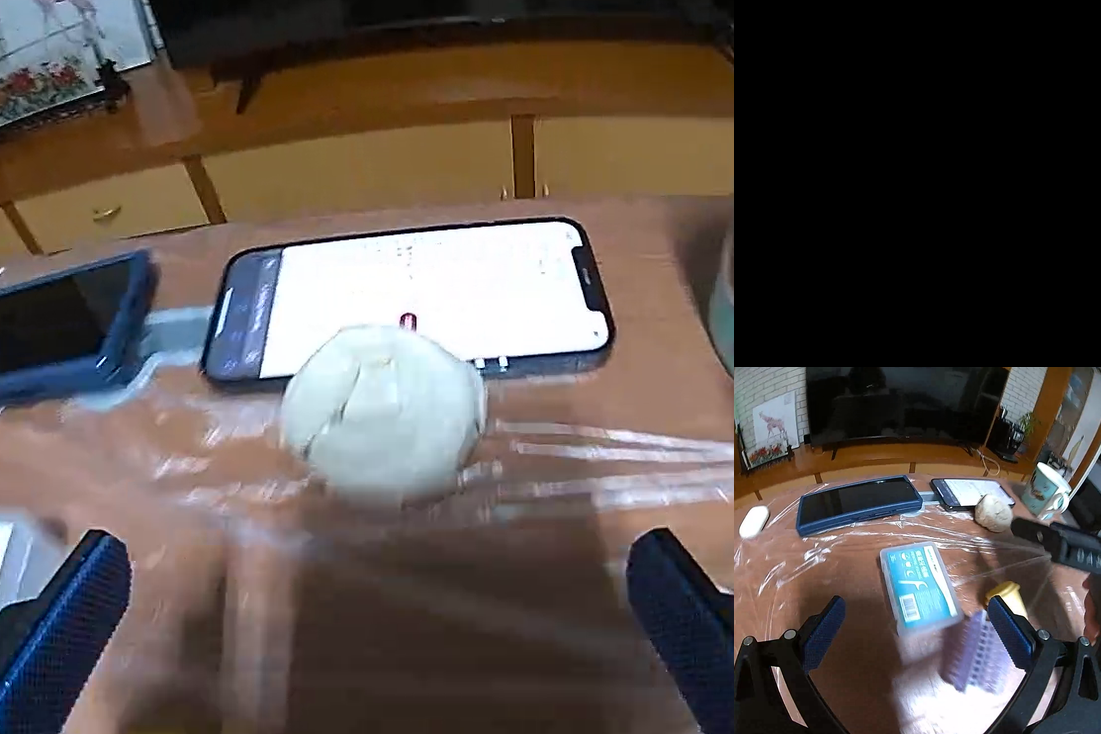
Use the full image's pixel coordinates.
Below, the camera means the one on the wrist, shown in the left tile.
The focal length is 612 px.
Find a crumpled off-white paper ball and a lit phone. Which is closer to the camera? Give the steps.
Crumpled off-white paper ball: at (381, 415), depth ~ 16.7 cm
Lit phone: at (423, 301), depth ~ 21.5 cm
Compare the depths: 16.7 < 21.5
Closer to the camera: crumpled off-white paper ball
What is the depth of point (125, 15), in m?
1.220
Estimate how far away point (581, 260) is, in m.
0.216
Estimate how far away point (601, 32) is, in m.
1.016
